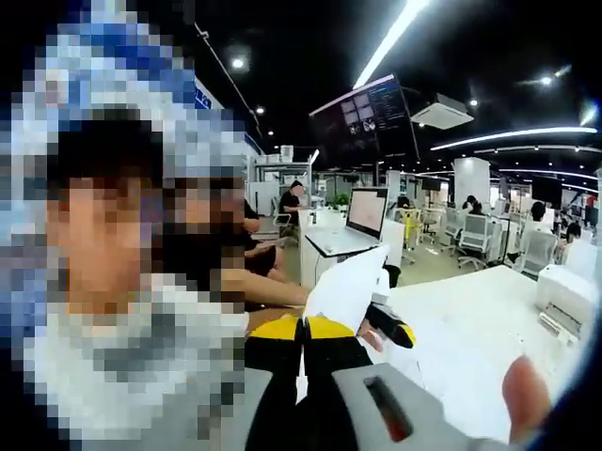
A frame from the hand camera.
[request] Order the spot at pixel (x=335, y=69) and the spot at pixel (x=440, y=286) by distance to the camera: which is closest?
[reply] the spot at pixel (x=440, y=286)
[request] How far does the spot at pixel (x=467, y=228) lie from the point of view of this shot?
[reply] about 230 cm
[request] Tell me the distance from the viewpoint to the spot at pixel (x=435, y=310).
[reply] about 50 cm
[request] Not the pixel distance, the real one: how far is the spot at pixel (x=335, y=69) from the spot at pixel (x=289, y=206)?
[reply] about 246 cm
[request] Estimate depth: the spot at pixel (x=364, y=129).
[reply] about 76 cm
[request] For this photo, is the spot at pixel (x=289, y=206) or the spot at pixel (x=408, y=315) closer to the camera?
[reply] the spot at pixel (x=408, y=315)
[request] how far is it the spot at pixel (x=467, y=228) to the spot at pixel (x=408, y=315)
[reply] about 292 cm
